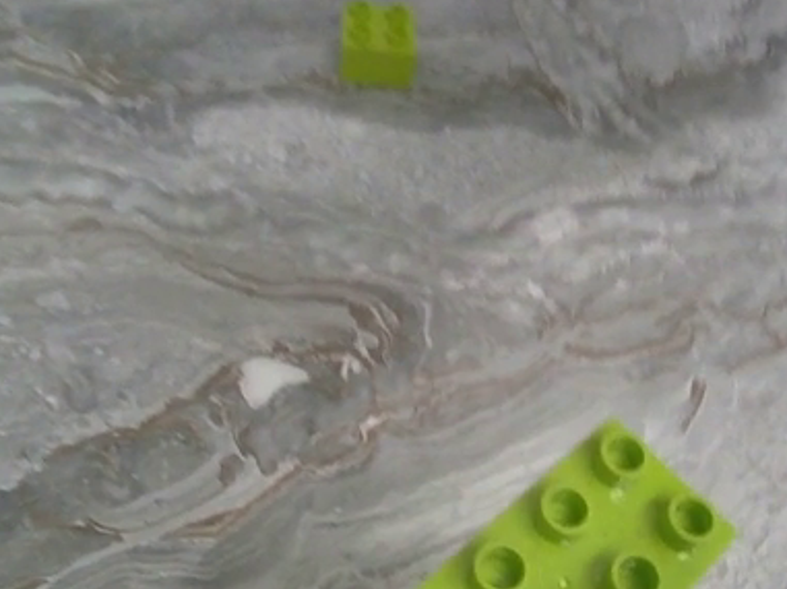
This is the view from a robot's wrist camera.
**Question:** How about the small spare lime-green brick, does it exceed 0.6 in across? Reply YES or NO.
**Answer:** YES

